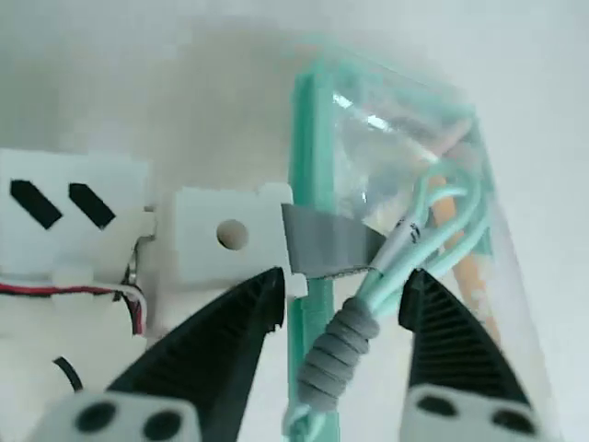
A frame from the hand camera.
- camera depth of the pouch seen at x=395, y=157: 279 mm
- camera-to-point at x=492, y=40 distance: 291 mm
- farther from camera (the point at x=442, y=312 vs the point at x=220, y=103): the point at x=220, y=103
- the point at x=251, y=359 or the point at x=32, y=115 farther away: the point at x=32, y=115
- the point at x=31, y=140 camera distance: 240 mm
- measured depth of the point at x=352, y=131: 268 mm
